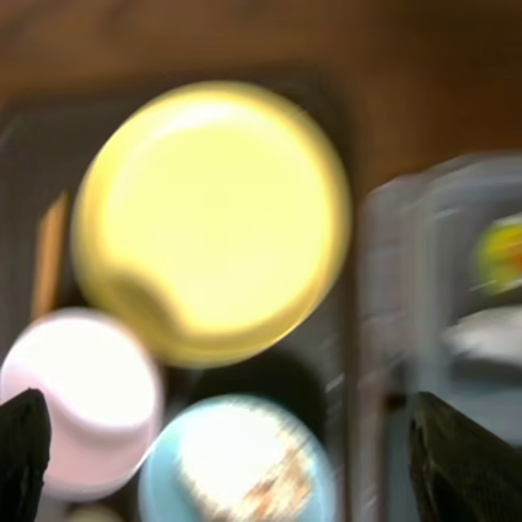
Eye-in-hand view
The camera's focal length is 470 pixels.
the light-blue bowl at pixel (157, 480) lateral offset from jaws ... 4.8 cm left
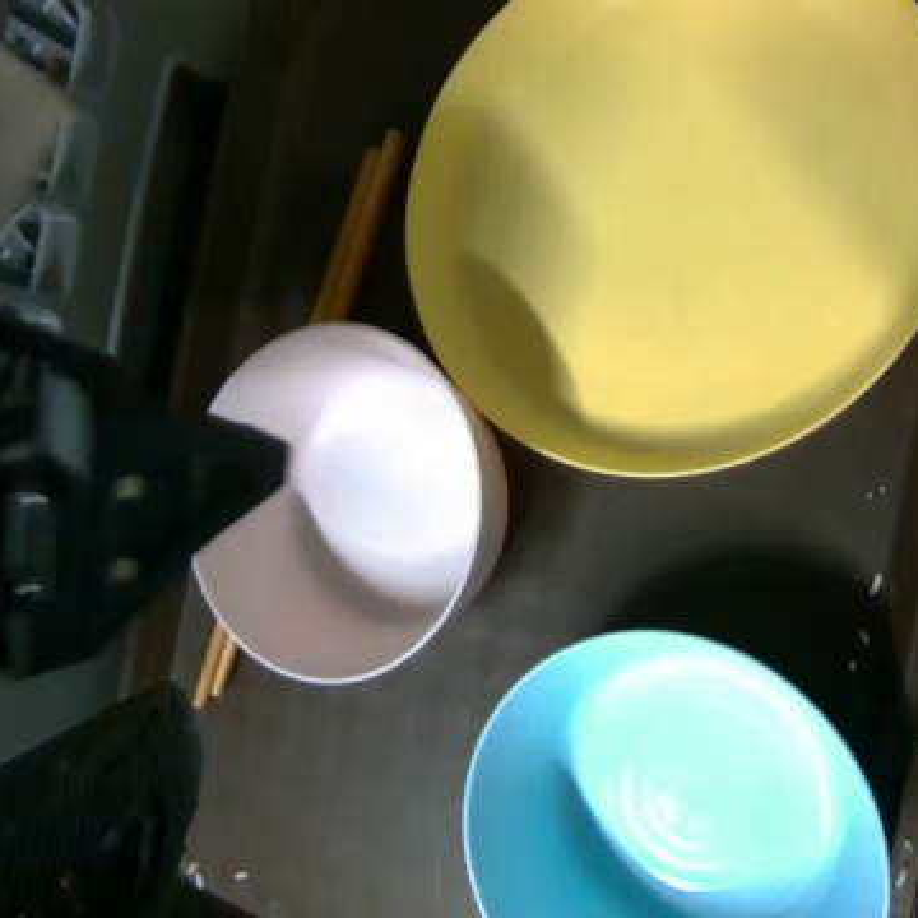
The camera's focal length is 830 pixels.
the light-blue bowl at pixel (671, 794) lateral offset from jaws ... 3.6 cm right
